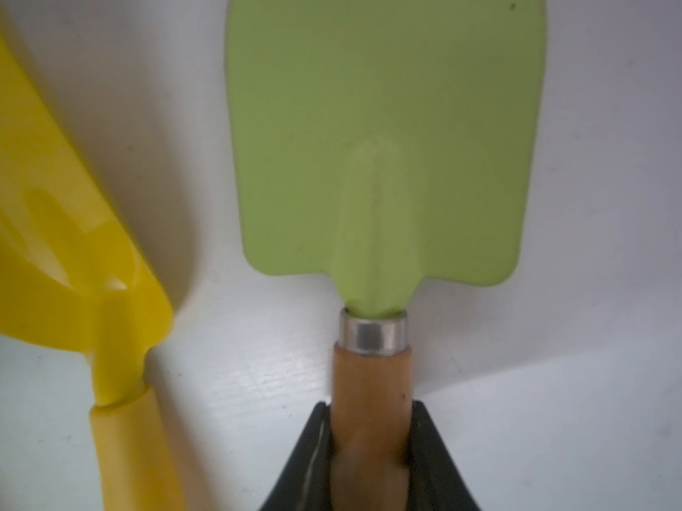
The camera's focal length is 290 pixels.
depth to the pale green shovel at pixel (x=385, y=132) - 7.0 cm
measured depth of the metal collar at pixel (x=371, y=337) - 7.2 cm
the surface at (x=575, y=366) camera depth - 9.3 cm
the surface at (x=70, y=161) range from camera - 7.9 cm
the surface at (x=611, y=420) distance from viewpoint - 9.7 cm
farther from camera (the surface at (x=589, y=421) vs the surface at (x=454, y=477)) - the surface at (x=589, y=421)
